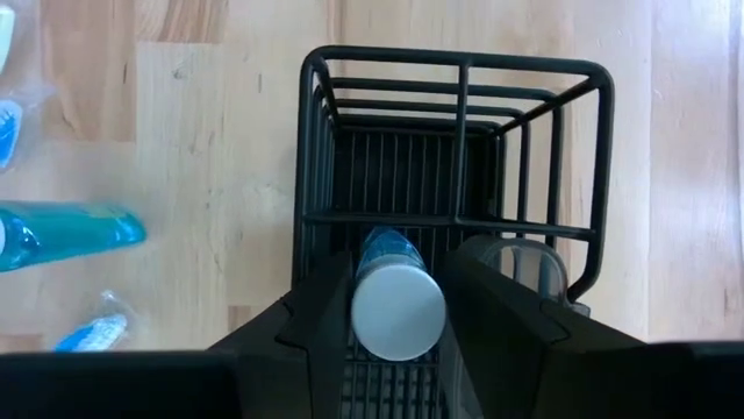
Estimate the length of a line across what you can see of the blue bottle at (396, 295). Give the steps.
True size ~ 2.1 cm
Endpoints: (354, 288), (444, 303)
Apparent size = sqrt((444 - 354)**2 + (303 - 288)**2) = 91 px
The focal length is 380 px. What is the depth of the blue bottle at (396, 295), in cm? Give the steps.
Depth = focal length * true size / apparent size = 380 * 2.1 / 91 = 8.8 cm
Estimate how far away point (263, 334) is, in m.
0.061
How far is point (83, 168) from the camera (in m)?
0.180
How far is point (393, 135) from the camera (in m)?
0.187
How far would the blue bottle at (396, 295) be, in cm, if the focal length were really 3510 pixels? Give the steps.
Depth = focal length * true size / apparent size = 3510 * 2.1 / 91 = 81.0 cm
